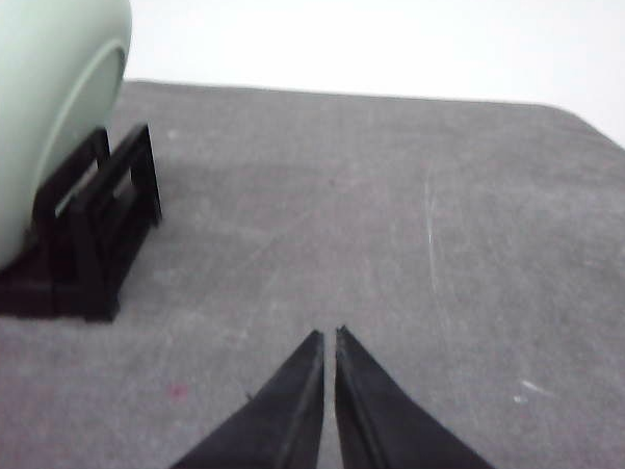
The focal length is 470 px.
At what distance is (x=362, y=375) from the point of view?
0.095 m

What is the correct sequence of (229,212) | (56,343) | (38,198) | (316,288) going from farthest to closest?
(229,212) → (316,288) → (56,343) → (38,198)

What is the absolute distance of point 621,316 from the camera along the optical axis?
31.3 cm

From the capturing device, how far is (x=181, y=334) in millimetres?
282

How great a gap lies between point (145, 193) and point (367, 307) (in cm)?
18.6

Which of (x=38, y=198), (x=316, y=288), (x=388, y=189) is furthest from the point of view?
(x=388, y=189)

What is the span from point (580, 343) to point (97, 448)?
27.7 cm

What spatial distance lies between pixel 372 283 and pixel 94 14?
0.227 meters

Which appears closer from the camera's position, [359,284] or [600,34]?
[359,284]

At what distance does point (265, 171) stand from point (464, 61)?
1.220ft

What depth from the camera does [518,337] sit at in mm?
292

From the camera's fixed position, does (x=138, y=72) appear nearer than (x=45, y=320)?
No

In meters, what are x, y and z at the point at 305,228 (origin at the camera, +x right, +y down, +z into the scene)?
(-0.006, -0.005, 0.386)

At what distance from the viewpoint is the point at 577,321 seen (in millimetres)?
307

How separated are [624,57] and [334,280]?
23.68 inches

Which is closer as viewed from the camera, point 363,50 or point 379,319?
point 379,319

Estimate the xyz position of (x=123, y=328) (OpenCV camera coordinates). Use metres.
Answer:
(-0.112, 0.055, 0.284)

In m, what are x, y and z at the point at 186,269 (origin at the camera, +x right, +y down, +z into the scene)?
(-0.088, 0.025, 0.333)

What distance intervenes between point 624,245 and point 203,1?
56.9 centimetres

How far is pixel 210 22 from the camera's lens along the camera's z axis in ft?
2.111

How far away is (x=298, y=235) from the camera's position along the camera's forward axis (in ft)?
1.235

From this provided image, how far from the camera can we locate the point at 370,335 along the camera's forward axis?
28.8 centimetres

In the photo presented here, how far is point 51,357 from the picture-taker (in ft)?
0.862
